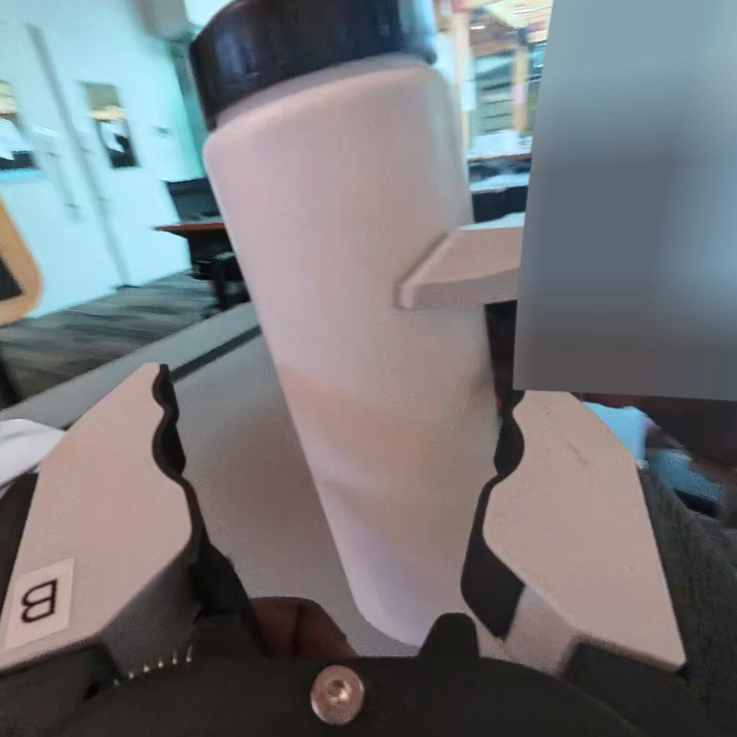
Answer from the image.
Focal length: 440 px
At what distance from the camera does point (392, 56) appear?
Point (392, 56) sits about 10.3cm away.
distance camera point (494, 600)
Depth: 7.0cm.
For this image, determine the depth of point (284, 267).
Looks like 11.2cm.
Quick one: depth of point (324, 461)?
Roughly 14.1cm from the viewpoint.
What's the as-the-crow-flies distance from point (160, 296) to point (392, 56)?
I'd say 479.6cm.
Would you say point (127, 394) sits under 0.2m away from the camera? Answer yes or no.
Yes.
